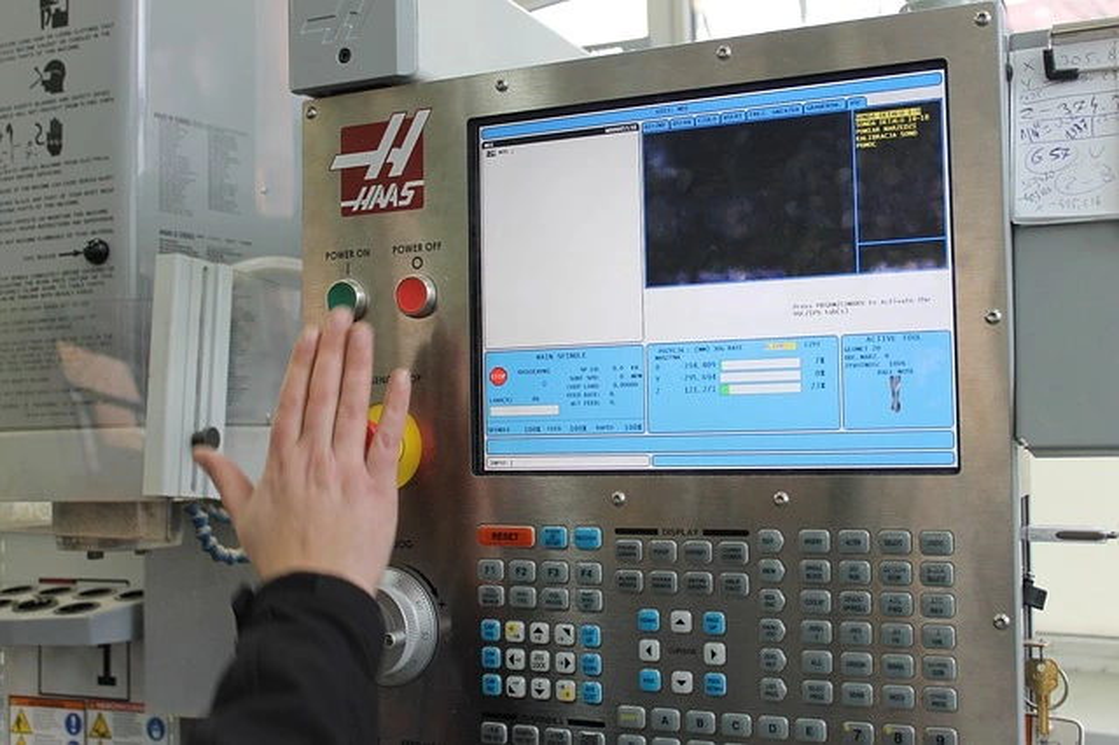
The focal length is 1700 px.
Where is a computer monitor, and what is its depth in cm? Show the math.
Location: (719, 278)
Edge pixels: (474, 313), (950, 250)
Size in pixels = √((950 − 474)² + (313 − 250)²) = 480 px
Actual size ≈ 30.0 cm
Depth = focal length × actual size / size in pixels = 1700 × 30.0 / 480 = 106.2 cm
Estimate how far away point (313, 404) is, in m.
1.010
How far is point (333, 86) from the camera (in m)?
1.173
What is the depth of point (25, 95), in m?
1.466
